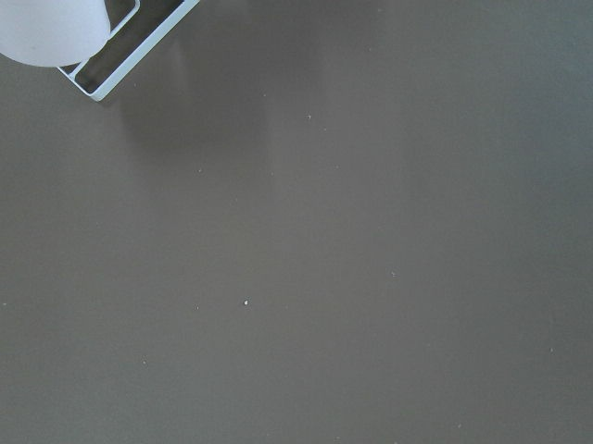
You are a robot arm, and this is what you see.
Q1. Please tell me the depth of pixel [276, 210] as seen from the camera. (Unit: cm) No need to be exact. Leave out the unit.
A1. 36

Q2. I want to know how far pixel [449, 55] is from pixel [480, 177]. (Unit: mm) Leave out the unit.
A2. 107

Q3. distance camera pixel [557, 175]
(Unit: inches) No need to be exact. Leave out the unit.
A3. 14

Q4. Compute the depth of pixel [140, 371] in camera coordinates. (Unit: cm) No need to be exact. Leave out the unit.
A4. 35

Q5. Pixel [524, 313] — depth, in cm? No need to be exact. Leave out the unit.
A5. 35

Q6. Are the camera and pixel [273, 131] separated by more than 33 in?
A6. No

